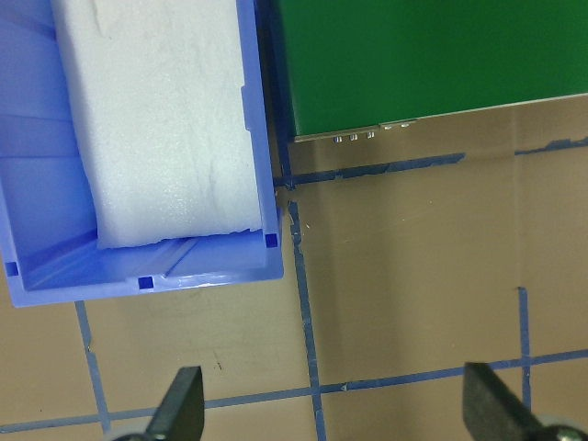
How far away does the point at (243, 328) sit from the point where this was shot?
46.7 centimetres.
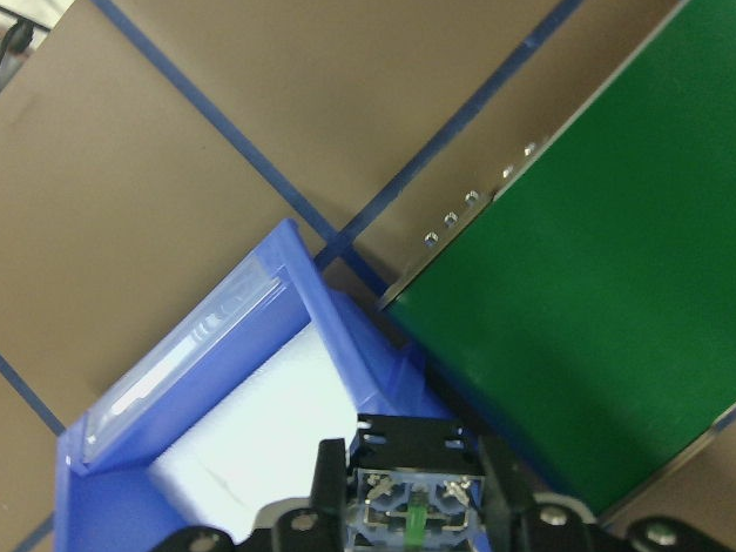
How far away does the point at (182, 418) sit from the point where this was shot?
33.3 centimetres.
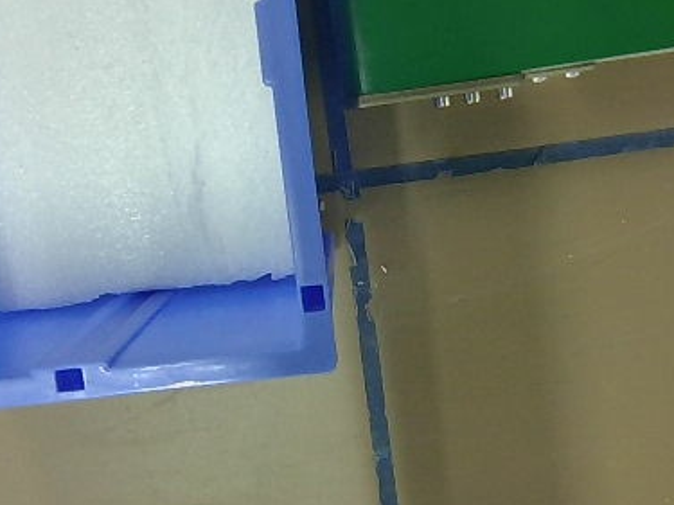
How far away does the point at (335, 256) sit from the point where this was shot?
45.1 centimetres.
